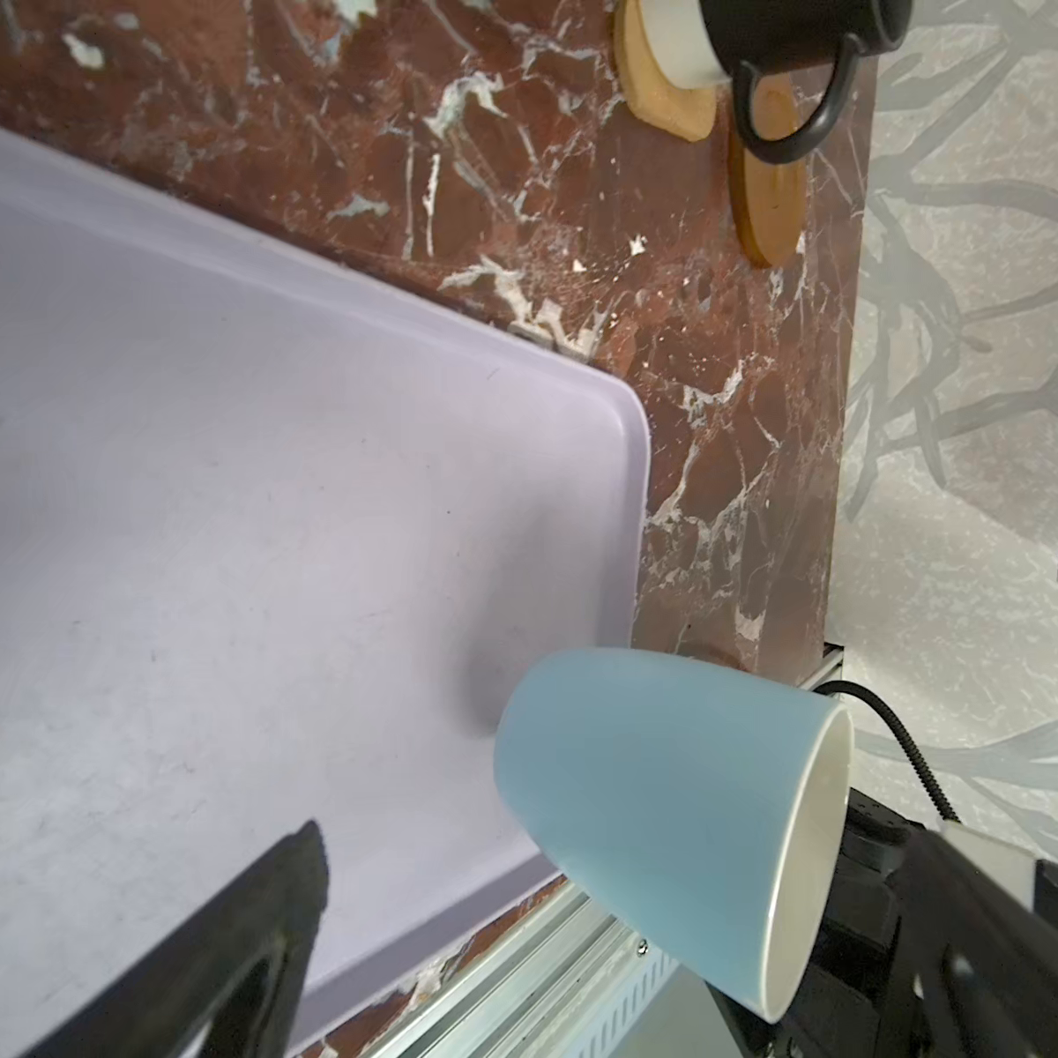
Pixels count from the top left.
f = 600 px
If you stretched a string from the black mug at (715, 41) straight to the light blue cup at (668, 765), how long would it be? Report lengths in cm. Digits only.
28.6
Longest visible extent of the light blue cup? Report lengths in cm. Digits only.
12.1
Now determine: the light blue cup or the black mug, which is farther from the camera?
black mug
